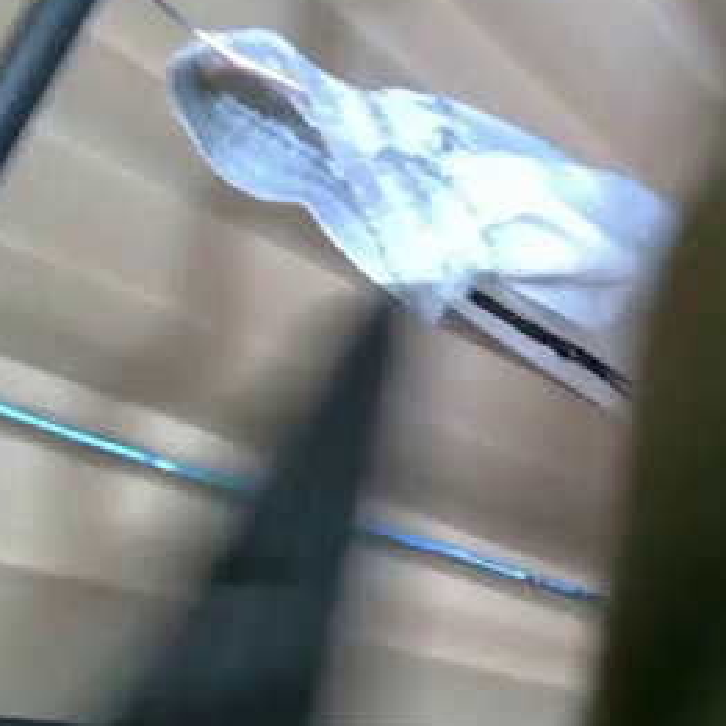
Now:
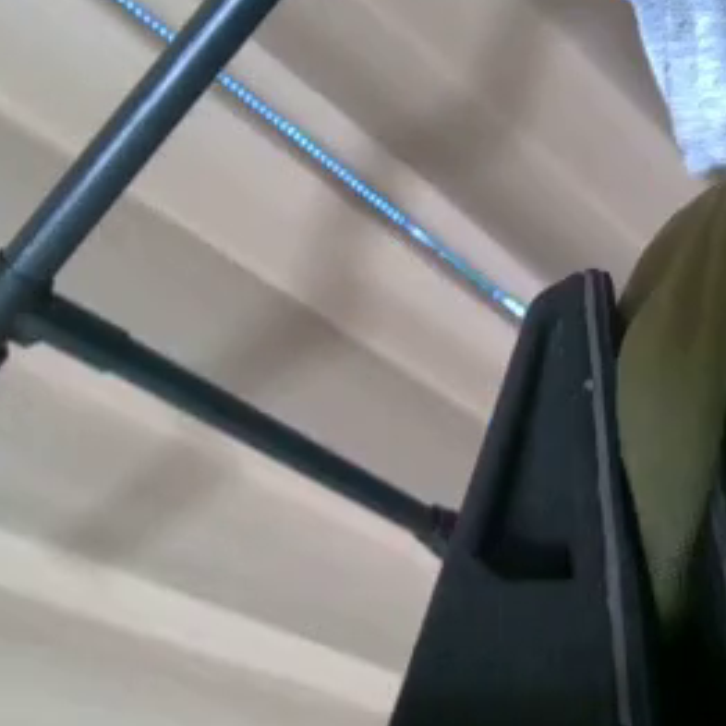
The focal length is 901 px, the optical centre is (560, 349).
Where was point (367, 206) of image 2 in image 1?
[98, 454]
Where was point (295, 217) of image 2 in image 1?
[21, 490]
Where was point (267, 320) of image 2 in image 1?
[19, 606]
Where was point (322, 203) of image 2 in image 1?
[49, 467]
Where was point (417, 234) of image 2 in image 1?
[164, 465]
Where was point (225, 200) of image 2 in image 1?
out of view
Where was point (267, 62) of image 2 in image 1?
out of view
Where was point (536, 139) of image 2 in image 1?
[258, 335]
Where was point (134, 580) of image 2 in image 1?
out of view
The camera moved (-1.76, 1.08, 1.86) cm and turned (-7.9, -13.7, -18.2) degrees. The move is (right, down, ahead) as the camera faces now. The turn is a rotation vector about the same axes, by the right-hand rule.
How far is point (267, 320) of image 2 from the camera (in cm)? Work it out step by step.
In image 1: (19, 606)
Lens distortion: too large to triangulate
Estimated depth ≈ 69.3 cm
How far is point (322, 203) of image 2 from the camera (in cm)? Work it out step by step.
In image 1: (49, 467)
Lens distortion: small
Corrected for the turn = (49, 467) rotated by (7.9, 13.7, 18.2) degrees = (309, 221)
Parallax in y = 221 - 203 = 18 px
Pixels from centre = 221 - 349 = -128 px
Depth = (focal length * move down - pixels from centre * move ahead) / parallax = (901 * 1.08 - (-128) * 1.86) / 18 = (973.08 - (-238.08)) / 18 = 1211.16 / 18 = 67.3 cm
